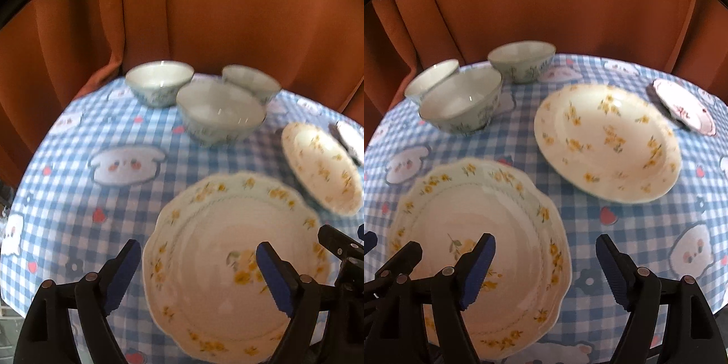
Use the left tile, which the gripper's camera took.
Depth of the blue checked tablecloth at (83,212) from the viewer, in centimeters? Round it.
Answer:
20 centimeters
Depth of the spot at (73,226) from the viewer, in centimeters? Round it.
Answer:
19 centimeters
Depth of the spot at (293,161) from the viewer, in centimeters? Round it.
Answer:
21 centimeters
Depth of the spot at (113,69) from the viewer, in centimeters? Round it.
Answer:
34 centimeters
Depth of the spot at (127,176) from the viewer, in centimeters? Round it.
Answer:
23 centimeters
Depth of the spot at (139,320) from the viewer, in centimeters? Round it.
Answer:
13 centimeters
